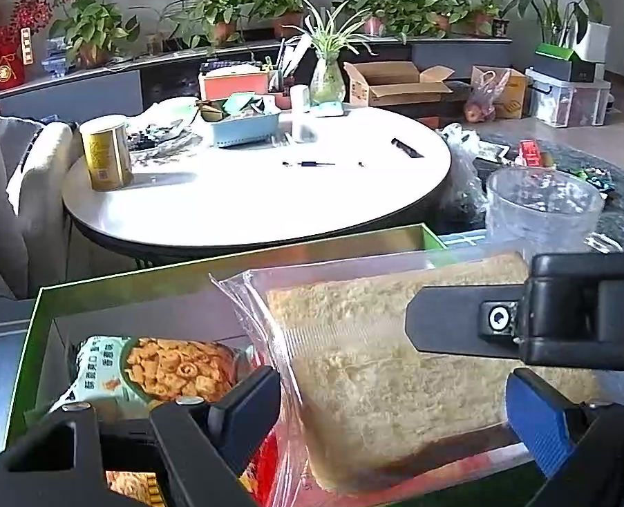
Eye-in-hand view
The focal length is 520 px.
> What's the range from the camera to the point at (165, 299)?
33.5 cm.
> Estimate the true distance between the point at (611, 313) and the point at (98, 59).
236.6 cm.
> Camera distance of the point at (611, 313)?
7.4 cm.
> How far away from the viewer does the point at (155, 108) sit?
111.4 cm.
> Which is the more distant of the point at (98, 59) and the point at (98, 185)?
The point at (98, 59).
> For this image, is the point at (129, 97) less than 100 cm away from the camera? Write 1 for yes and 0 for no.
0
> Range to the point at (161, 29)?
220.4 cm.
